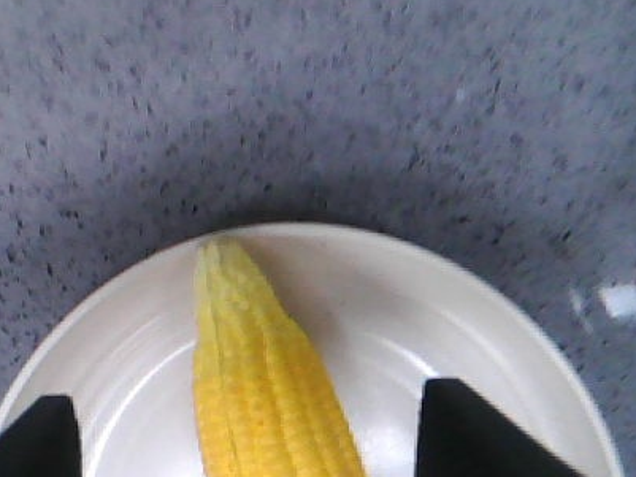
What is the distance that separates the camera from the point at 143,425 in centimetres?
24.6

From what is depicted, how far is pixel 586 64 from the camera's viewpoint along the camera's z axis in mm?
267

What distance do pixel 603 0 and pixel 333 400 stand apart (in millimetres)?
161

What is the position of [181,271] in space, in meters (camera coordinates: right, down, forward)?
(-0.042, 0.010, 0.236)

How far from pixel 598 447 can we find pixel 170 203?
150 mm

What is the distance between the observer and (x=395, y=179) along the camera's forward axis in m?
0.262

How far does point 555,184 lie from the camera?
266 mm

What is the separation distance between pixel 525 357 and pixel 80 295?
141 millimetres

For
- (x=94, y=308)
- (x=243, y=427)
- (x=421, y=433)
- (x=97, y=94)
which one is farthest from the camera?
(x=97, y=94)

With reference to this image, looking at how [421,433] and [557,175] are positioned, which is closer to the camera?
[421,433]

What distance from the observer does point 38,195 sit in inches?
10.00

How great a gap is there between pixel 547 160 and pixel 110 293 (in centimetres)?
14.8

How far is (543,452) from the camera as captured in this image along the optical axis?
95 millimetres

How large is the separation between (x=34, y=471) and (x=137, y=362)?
15.4 cm

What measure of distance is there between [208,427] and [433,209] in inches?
4.20

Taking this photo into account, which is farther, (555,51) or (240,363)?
(555,51)

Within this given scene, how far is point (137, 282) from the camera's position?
0.232 metres

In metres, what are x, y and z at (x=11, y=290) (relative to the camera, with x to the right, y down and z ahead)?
(-0.102, 0.017, 0.253)

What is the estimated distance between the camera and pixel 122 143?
256 millimetres

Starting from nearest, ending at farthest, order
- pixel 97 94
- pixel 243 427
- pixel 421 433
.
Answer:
pixel 421 433 < pixel 243 427 < pixel 97 94

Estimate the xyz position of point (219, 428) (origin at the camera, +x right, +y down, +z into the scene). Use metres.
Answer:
(-0.025, 0.049, 0.201)

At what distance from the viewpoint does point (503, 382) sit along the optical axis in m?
0.248

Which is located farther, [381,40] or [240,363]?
[381,40]
